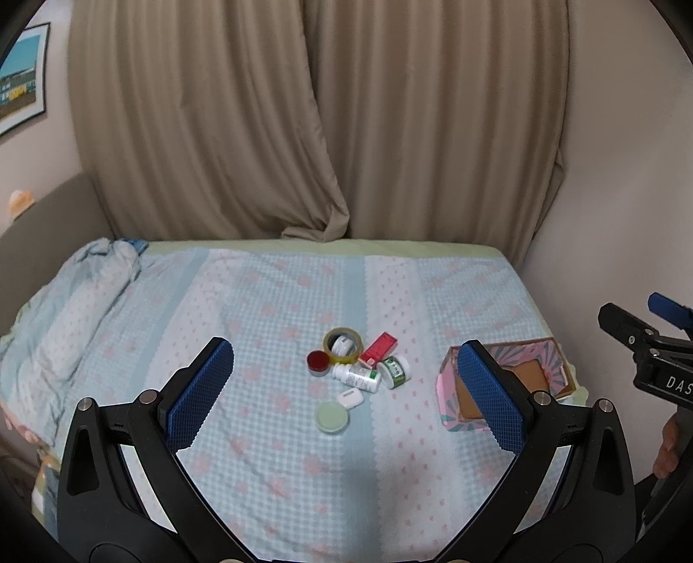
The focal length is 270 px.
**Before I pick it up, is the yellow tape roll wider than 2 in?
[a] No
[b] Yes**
[b]

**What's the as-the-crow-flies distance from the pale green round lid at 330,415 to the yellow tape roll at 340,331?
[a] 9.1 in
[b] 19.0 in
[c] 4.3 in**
[a]

